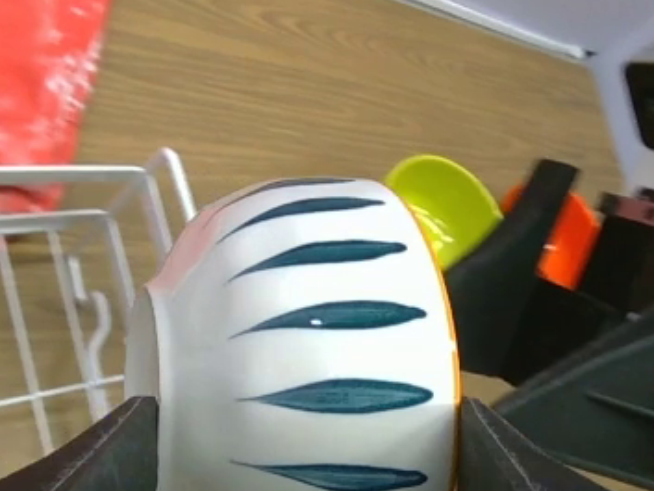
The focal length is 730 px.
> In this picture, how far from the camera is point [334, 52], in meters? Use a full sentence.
The estimated depth of point [334, 52] from the camera is 0.635 m.
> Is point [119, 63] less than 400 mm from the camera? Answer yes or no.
No
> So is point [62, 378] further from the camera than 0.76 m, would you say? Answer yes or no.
No
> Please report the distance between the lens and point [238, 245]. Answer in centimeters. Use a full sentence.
From the lens, point [238, 245] is about 14.5 cm away.
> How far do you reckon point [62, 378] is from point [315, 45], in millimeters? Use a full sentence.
The straight-line distance between point [62, 378] and point [315, 45] is 358 mm.
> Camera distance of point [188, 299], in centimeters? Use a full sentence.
In this image, the depth of point [188, 299] is roughly 14.3 cm.
